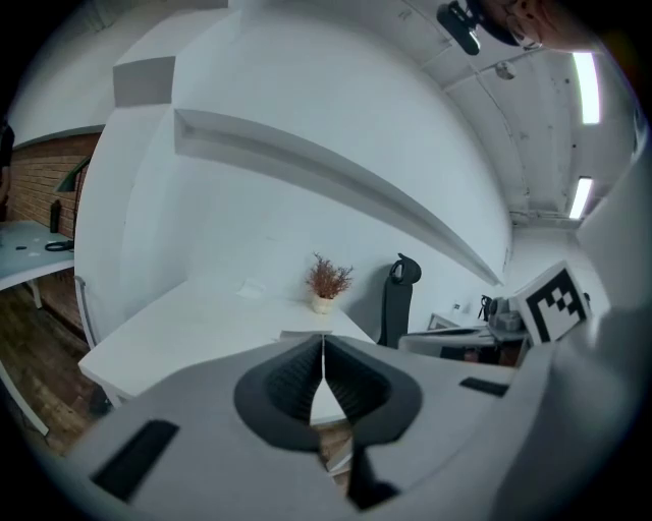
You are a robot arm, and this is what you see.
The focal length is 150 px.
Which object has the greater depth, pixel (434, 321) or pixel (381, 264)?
Pixel (434, 321)

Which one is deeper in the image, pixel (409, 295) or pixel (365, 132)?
Pixel (409, 295)

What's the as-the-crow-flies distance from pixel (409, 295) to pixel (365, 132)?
102.0 cm

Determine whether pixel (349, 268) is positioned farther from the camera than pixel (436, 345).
Yes

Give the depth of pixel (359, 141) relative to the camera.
61.4 cm

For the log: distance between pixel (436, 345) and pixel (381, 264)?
87.4 cm

